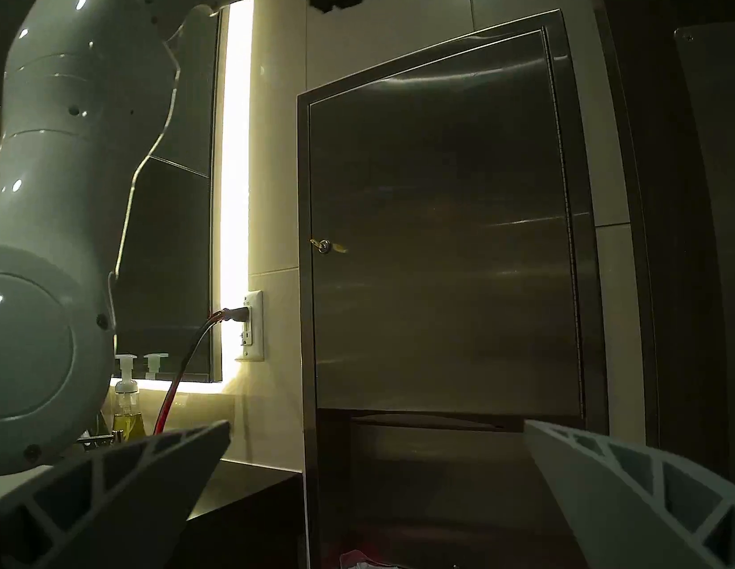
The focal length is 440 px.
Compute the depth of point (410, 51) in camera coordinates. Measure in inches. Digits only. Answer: 25.2
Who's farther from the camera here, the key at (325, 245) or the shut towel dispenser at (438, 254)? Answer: key
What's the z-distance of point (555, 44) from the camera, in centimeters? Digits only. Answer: 52.8
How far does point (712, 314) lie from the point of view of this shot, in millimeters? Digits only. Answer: 235
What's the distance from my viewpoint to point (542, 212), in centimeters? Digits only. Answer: 52.0
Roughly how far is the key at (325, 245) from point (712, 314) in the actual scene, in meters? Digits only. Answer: 0.526
